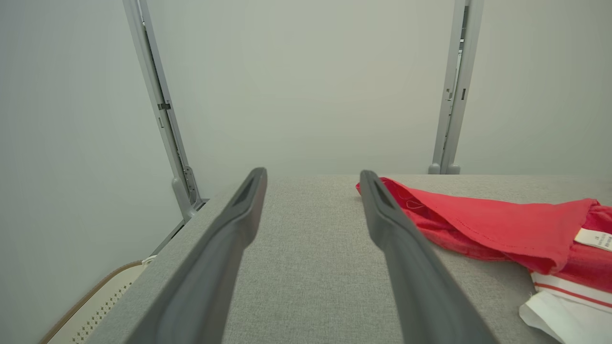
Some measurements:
- measured depth of the surface at 421,151 (cm): 83
- nearer the camera, the surface at 340,106 or the surface at 334,193: surface at 334,193
- which farther the surface at 303,197 vs the surface at 413,307: surface at 303,197
- camera depth of the surface at 125,76 (cm): 63
- real distance the surface at 340,106 to the surface at 303,197 (cm): 46
- the surface at 403,233 range from camera (cm): 8
